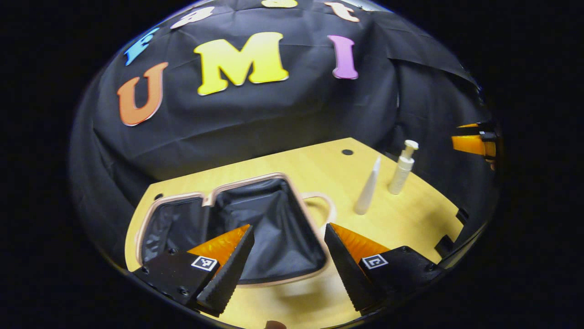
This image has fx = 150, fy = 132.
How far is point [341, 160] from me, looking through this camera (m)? 0.56 m
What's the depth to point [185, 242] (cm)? 22 cm
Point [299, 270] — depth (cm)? 21 cm
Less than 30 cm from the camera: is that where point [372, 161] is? nope
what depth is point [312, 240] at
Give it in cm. 23 cm
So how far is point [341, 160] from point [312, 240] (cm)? 40 cm
